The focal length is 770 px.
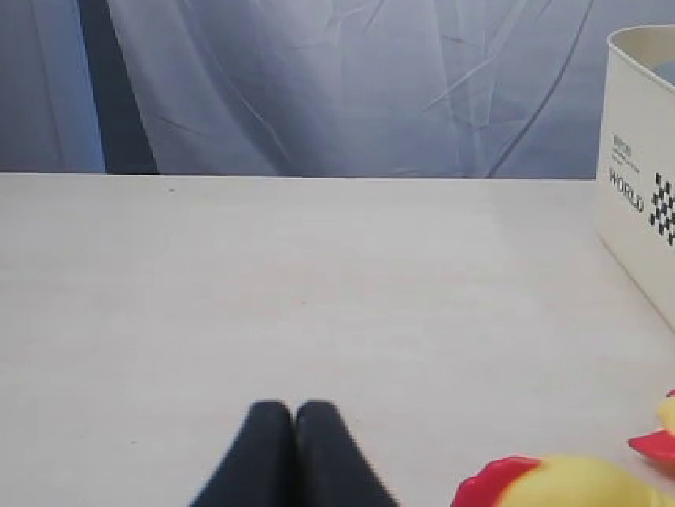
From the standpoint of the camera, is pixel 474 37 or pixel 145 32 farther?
pixel 145 32

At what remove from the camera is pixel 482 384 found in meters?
0.443

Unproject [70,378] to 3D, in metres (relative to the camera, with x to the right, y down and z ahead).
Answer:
(-0.156, 0.073, 0.446)

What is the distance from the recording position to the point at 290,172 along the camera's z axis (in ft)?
3.024

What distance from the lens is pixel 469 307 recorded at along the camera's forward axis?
512 millimetres

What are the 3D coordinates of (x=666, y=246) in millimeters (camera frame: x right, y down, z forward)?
(189, -4, 465)

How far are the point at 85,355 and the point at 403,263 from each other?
0.231 meters

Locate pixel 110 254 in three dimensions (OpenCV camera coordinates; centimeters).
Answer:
(-17.2, 0.1, 57.7)

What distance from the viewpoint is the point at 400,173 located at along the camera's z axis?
0.881 metres

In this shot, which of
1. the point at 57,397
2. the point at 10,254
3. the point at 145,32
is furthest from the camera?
the point at 145,32

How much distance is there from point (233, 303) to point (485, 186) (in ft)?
0.898

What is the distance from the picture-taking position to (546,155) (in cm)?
83.6

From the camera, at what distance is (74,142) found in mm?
1078

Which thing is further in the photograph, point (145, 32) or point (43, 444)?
point (145, 32)

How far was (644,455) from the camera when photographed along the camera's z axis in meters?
0.395

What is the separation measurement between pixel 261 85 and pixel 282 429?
2.647 feet

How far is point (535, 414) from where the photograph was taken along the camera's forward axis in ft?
1.385

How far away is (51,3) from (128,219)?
0.482m

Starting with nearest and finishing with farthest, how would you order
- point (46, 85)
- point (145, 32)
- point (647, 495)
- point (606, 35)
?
point (647, 495)
point (606, 35)
point (145, 32)
point (46, 85)

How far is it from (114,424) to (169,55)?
0.596 metres

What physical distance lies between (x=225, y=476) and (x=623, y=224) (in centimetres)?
48.2

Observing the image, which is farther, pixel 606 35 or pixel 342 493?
pixel 606 35

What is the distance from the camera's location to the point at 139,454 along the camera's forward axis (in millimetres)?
392
